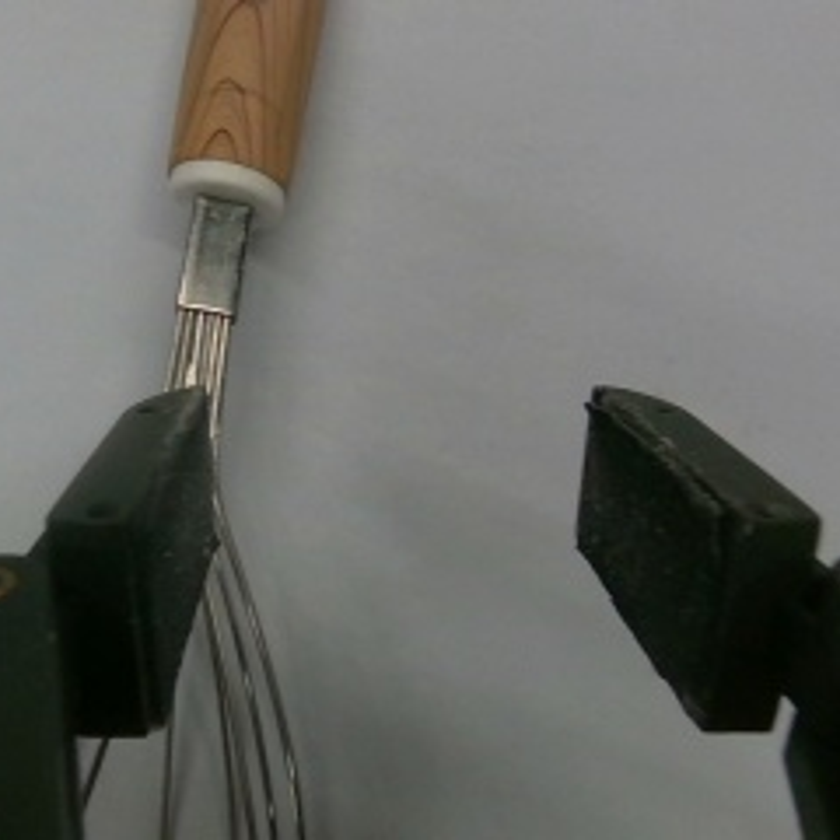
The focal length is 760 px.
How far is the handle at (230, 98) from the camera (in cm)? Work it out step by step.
Physical size: about 2.1 cm
Edge pixels: (183, 90), (304, 113)
Size in the image = sqrt((304 - 183)^2 + (113 - 90)^2) = 123 px
Depth = focal length * physical size / size in the image = 760 * 2.1 / 123 = 13.0 cm
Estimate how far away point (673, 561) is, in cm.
8.0
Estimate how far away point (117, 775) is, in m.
0.128
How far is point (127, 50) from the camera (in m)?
0.151
